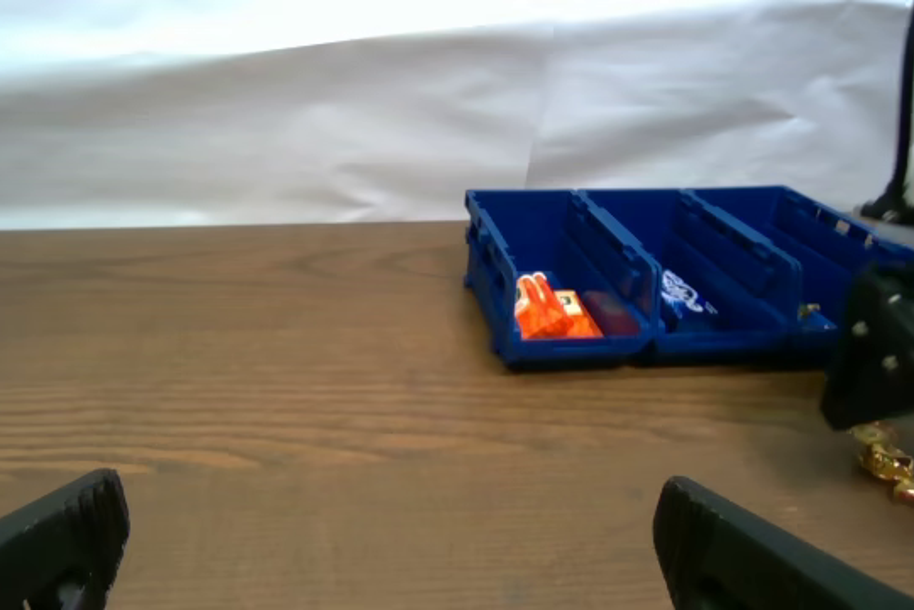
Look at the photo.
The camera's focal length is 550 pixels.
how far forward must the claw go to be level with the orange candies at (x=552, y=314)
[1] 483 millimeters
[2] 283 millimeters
[2] 283 millimeters
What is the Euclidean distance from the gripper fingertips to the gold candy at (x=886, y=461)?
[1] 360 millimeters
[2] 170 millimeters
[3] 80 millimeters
[1] 360 millimeters
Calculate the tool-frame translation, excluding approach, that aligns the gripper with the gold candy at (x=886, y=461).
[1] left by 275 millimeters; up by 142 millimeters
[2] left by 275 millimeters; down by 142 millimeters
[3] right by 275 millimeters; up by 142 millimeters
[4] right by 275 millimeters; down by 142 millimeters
[4] right by 275 millimeters; down by 142 millimeters
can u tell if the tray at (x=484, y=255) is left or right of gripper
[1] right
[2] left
[1] right
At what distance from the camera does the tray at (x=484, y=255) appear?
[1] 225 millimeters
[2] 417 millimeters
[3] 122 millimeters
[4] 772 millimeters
[2] 417 millimeters
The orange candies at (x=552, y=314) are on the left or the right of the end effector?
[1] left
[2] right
[2] right
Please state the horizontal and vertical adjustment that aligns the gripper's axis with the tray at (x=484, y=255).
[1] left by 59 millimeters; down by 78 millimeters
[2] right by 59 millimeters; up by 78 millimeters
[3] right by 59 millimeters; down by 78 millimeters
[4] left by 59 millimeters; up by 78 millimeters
[3] right by 59 millimeters; down by 78 millimeters
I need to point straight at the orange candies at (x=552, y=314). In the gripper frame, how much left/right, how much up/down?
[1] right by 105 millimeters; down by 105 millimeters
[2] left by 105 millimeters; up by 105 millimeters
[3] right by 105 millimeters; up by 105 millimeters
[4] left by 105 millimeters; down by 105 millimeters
[1] right by 105 millimeters; down by 105 millimeters
